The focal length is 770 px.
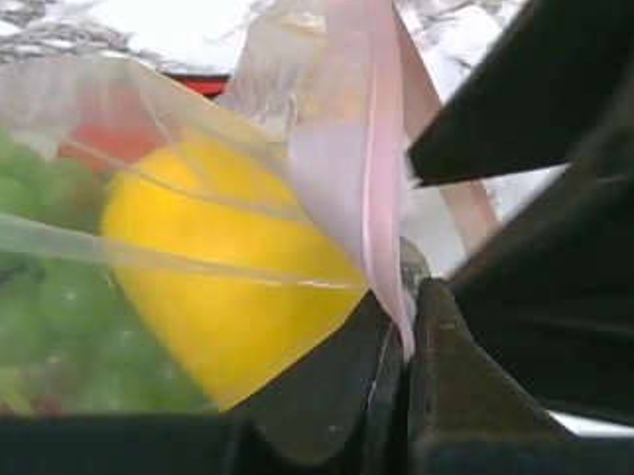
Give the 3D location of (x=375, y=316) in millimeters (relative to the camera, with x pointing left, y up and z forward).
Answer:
(-9, -12, 116)

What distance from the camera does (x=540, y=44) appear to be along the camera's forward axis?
210mm

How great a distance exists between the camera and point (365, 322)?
0.11m

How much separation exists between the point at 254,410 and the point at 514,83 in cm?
16.1

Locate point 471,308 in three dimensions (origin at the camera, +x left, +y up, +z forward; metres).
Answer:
(-0.030, -0.014, 0.150)

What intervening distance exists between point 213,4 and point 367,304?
0.30m

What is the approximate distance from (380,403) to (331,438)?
0.046ft

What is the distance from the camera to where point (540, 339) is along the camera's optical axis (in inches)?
5.92

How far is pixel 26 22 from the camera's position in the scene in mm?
362

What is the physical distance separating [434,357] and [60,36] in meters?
0.32

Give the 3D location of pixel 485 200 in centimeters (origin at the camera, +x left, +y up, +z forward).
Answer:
(-8.7, 1.9, 39.1)

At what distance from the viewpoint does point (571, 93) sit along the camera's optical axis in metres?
0.22

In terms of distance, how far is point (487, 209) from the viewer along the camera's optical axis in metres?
0.39

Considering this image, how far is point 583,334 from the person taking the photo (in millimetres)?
143

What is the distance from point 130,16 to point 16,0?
0.157 feet

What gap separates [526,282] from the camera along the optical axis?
0.14 m

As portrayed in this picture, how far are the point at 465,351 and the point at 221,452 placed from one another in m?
0.07

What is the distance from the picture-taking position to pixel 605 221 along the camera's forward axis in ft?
0.42
